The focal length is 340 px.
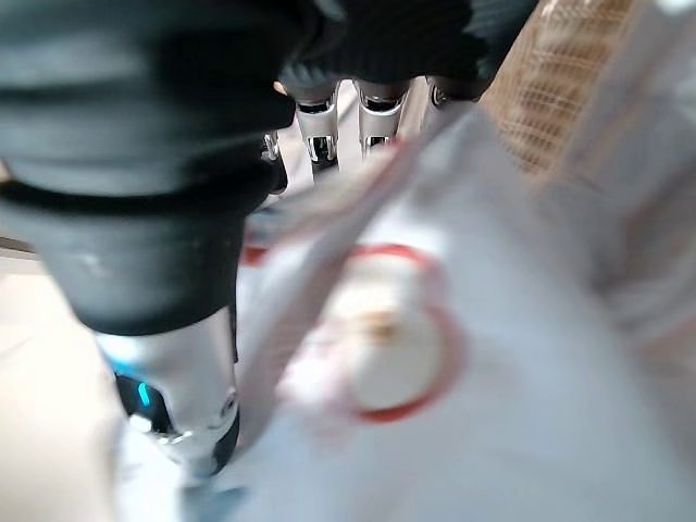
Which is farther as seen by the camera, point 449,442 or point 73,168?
point 449,442

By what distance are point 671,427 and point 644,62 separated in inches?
6.18

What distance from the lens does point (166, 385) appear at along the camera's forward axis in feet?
0.26

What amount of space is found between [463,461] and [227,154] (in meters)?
0.11

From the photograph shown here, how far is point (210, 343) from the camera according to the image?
0.08m

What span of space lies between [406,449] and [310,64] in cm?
11.3

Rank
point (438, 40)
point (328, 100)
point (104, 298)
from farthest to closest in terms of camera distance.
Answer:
1. point (328, 100)
2. point (438, 40)
3. point (104, 298)

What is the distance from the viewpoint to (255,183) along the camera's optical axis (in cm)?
6.3

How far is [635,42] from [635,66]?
1.0 cm

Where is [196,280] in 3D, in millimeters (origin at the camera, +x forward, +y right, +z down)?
(66, -26, 1)

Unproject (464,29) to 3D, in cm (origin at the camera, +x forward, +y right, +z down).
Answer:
(8.6, 3.3, -6.2)

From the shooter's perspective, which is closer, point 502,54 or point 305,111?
point 502,54

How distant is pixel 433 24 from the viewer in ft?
0.27

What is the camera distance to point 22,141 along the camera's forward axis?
0.152 feet

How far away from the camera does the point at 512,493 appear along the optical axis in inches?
4.03

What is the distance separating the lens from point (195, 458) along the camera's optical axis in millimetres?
98

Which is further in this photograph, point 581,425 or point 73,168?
point 581,425

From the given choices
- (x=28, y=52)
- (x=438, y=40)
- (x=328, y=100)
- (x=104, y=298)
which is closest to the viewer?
(x=28, y=52)

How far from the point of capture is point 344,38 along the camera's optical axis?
7.6 cm

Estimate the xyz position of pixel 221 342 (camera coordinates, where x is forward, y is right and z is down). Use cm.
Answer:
(8.1, -2.6, 1.5)

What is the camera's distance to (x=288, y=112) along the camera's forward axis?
0.209 ft

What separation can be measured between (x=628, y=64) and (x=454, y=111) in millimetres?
105

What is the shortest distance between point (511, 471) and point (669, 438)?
5.0 centimetres
